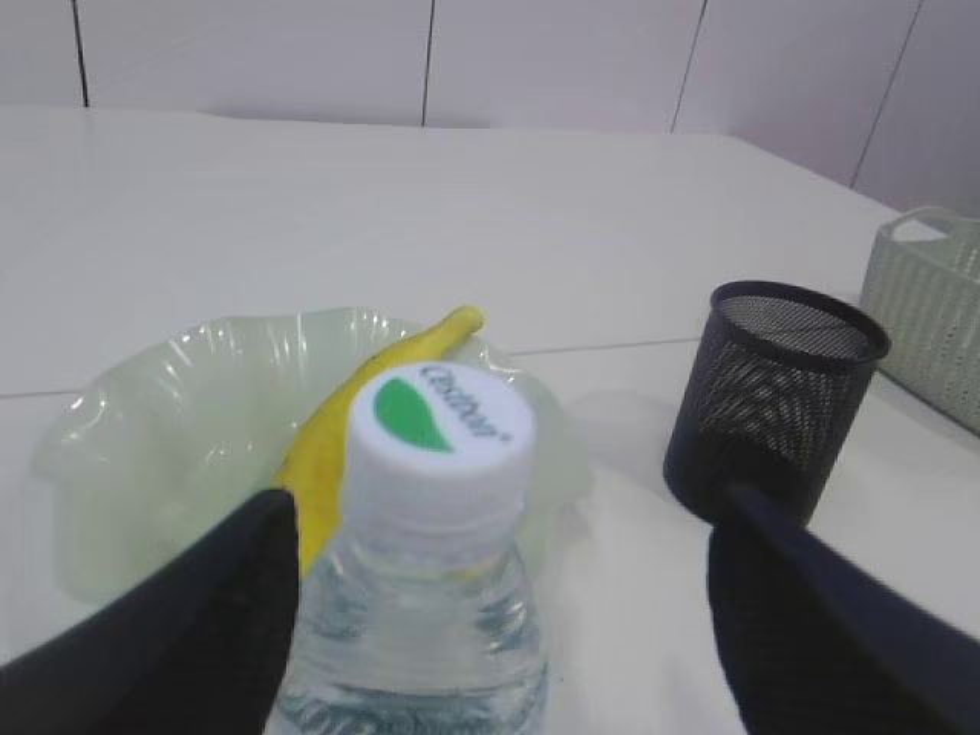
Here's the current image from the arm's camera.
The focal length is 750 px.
the bottle at (417, 639) offset above or below gripper aim (wrist camera): Down: 2.0 cm
fingertips → the banana at (311, 473): 19.3 cm
fingertip-to-bottle at (417, 639) lateral offset: Left: 1.5 cm
